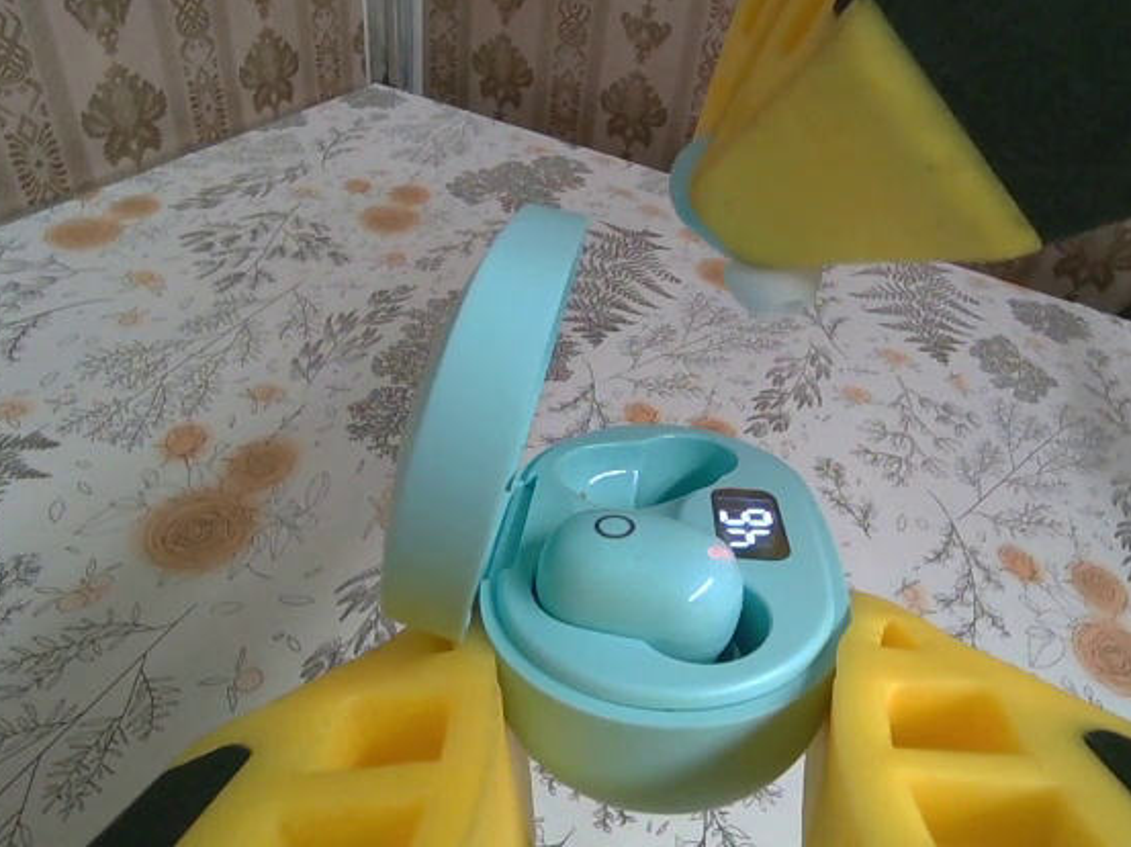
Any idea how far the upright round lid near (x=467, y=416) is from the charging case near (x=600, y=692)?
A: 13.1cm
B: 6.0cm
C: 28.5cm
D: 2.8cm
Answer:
D
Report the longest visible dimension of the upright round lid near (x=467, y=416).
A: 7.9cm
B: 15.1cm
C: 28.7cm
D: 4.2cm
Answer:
D
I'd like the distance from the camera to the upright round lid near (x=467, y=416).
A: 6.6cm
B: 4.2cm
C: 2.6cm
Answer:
A
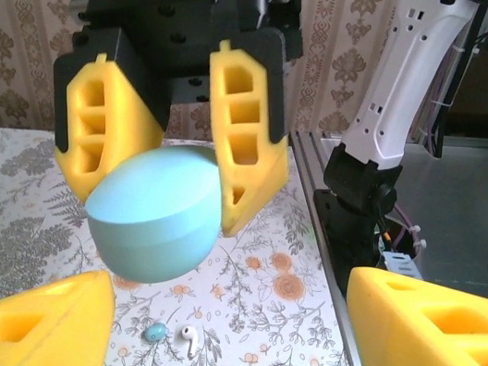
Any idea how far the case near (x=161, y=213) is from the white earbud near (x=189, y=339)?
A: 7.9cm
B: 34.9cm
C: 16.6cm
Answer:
B
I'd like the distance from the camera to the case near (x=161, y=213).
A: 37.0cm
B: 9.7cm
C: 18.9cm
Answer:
B
